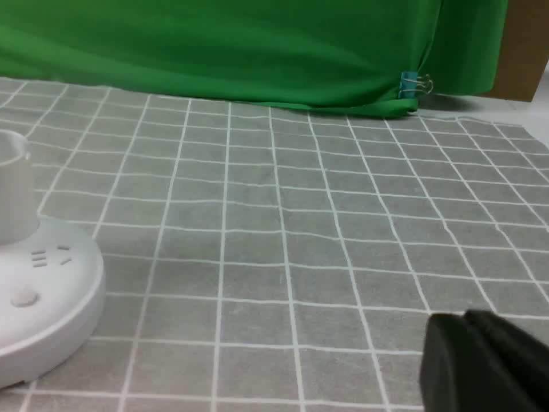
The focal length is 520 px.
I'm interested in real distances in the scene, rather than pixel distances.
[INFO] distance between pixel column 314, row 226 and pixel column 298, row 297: 8.9 centimetres
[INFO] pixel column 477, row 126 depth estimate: 66.6 centimetres
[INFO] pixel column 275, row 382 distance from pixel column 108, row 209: 20.6 centimetres
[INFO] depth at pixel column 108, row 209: 41.6 centimetres
